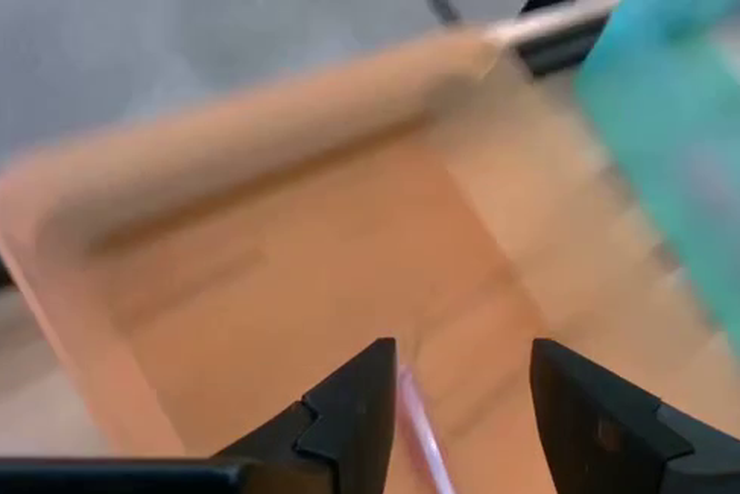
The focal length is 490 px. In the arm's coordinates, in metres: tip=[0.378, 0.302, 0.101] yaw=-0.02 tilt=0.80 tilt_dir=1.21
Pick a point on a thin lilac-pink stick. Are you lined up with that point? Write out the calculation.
Thin lilac-pink stick: at (427, 441)
Going straight down, the gripper lands at: (366, 421)
Offset right in the picture ≈ 0.027 m
Offset up in the picture ≈ -0.007 m
Picture right, in the arm's axes = (cos(yaw), sin(yaw)) = (cos(-0.02), sin(-0.02)) = (1.000, -0.020)
Picture up, in the arm's axes = (-sin(yaw), cos(yaw)) = (0.020, 1.000)
Move = offset right · picture right + offset up · picture up = 0.027 · (1.000, -0.020) + (-0.007) · (0.020, 1.000) = (0.027, -0.008) m
Target = tip + move = (0.378, 0.302) + (0.027, -0.008) = (0.405, 0.294) m
Distance to move = √(0.027² + (-0.008)²) = 0.028 m
Lined up (within 0.02 m)? 0.028 ≥ 0.02, so no
